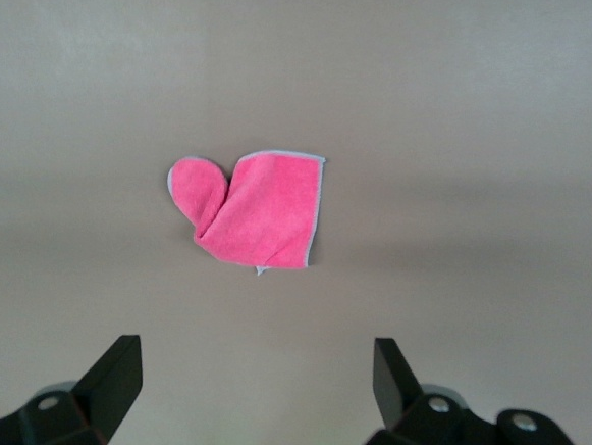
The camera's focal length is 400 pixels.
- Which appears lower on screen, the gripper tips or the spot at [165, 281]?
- In the shot, the gripper tips appear lower than the spot at [165, 281].
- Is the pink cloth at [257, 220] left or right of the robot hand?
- To grasp the pink cloth at [257, 220], the jaws have to slide left.
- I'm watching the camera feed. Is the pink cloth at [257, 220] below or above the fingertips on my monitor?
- The pink cloth at [257, 220] appears above the fingertips in the picture.
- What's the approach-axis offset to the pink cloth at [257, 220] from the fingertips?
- For the fingertips to be even with the pink cloth at [257, 220], the arm must advance 336 mm.
